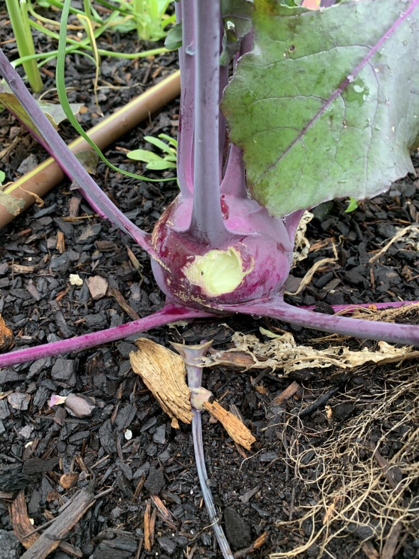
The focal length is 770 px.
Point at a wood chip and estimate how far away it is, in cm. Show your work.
Position in the image: (163, 378)
Opposite edges: (139, 338), (190, 422)
Size in pixels = √((190 - 139)² + (422 - 338)²) = 98 px
Physical size ≈ 5.3 cm
Depth = focal length × physical size / size in pixels = 770 × 5.3 / 98 = 41.6 cm
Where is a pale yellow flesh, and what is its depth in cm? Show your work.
Position in the image: (216, 272)
Opposite edges: (186, 277), (249, 270)
Size in pixels = √((249 - 186)² + (277 - 270)²) = 63 px
Physical size ≈ 3.3 cm
Depth = focal length × physical size / size in pixels = 770 × 3.3 / 63 = 40.3 cm
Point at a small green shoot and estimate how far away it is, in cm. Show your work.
Position in the image: (154, 157)
Opposite edges: (126, 156), (175, 150)
Size in pixels = √((175 - 126)² + (156 - 150)²) = 49 px
Physical size ≈ 3.4 cm
Depth = focal length × physical size / size in pixels = 770 × 3.4 / 49 = 53.4 cm
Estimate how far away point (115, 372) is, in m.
0.430
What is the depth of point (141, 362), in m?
0.421
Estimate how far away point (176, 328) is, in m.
0.438
